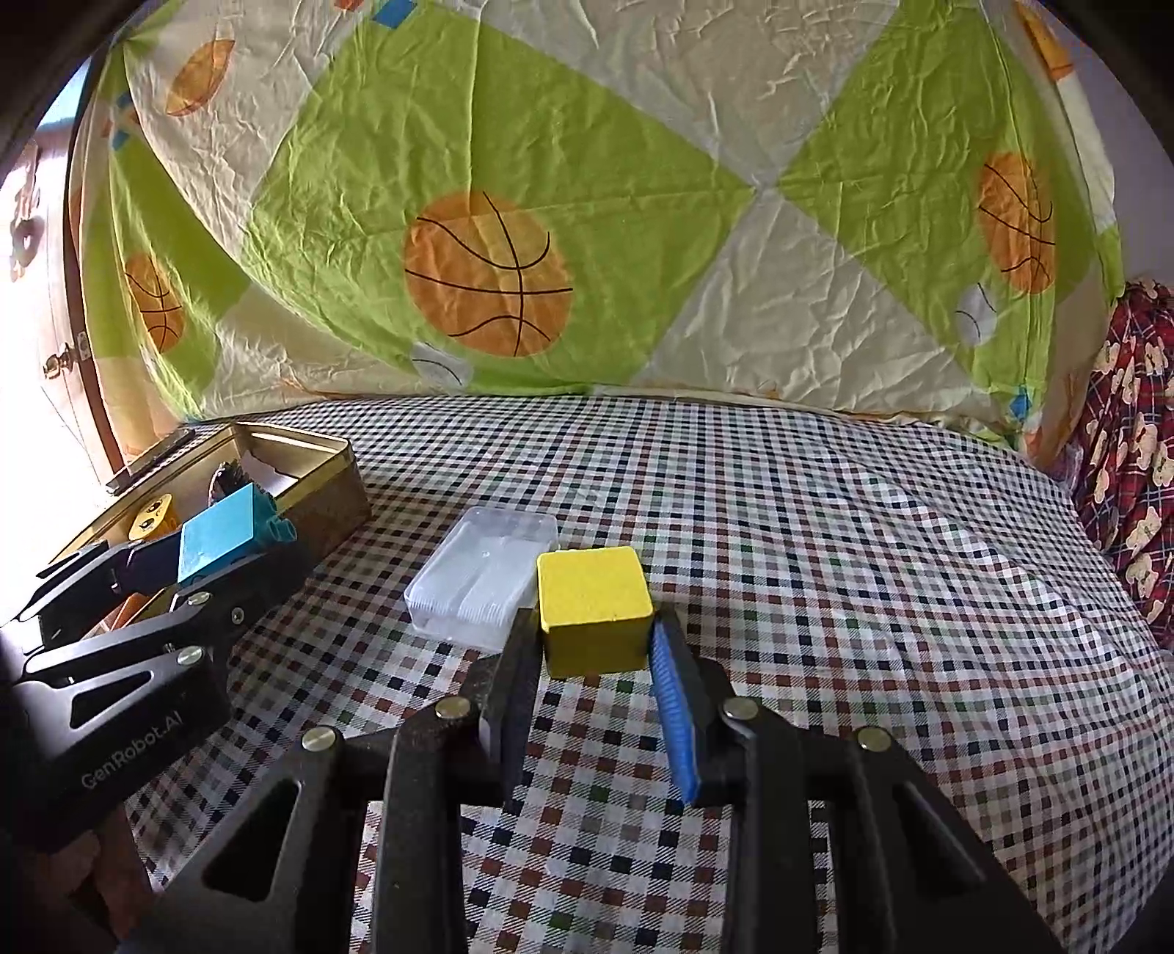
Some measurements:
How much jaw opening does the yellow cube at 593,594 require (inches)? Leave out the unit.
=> 1.1
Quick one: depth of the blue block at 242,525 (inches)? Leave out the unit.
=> 4.6
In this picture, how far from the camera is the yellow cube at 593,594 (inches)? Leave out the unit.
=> 4.6
